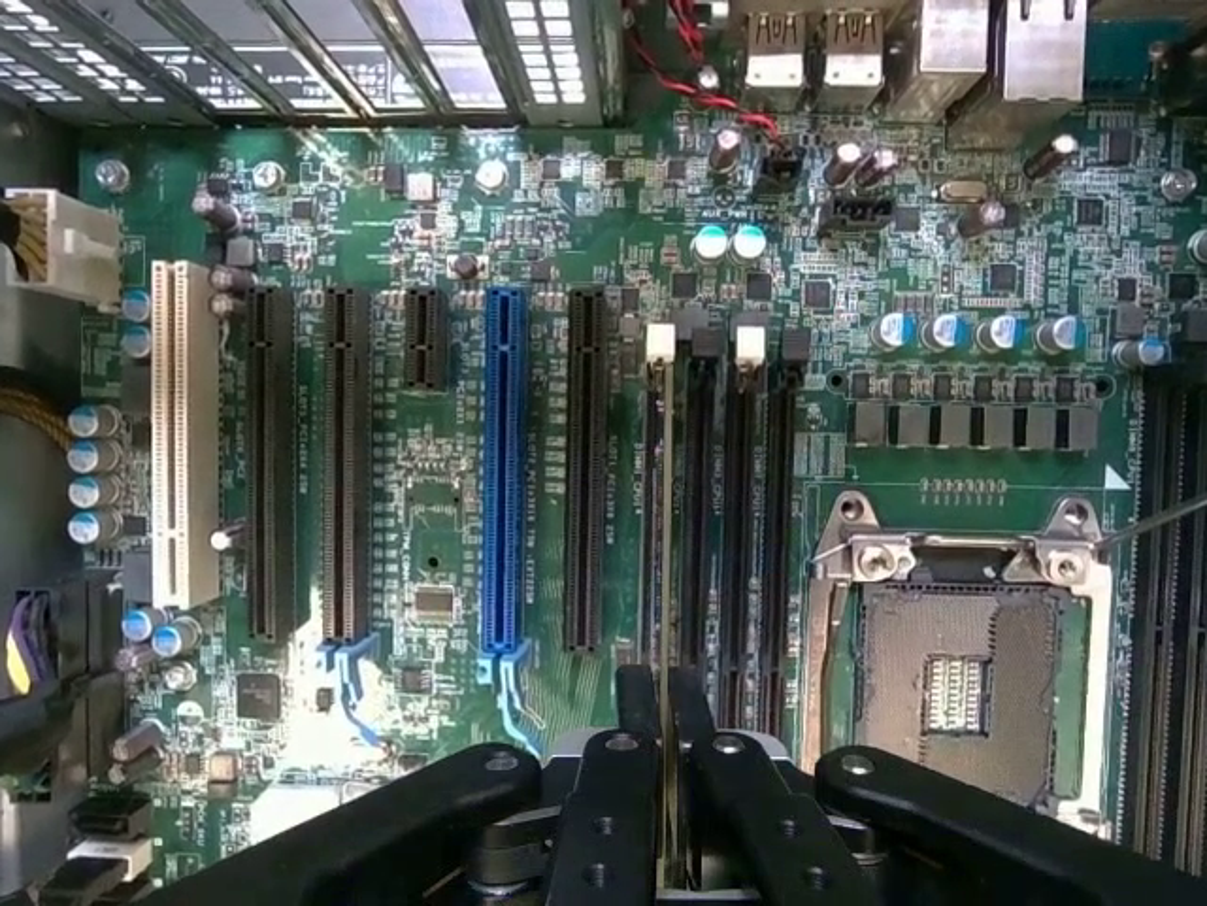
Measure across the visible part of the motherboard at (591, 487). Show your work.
Real size ~ 26.6 cm
Edge pixels: (115, 507), (1142, 464)
Apparent size = sqrt((1142 - 115)**2 + (507 - 464)**2) = 1028 px
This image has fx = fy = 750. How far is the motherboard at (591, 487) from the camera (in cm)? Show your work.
Distance from the camera = focal length * real size / apparent size = 750 * 26.6 / 1028 = 19.4 cm
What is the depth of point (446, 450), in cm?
19.3
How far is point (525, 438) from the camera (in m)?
0.189
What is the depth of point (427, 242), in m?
0.191
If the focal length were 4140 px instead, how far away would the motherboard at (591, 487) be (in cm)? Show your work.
Distance from the camera = focal length * real size / apparent size = 4140 * 26.6 / 1028 = 107.1 cm
